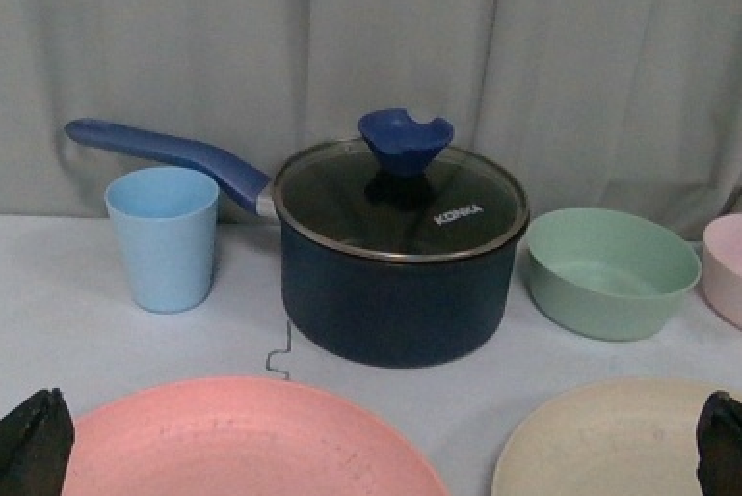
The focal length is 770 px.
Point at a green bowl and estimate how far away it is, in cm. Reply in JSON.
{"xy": [609, 273], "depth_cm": 59.9}
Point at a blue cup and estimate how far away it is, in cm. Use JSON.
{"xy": [159, 224], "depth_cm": 49.7}
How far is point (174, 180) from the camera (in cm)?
55.6
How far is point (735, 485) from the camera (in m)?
0.091
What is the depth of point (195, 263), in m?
0.532
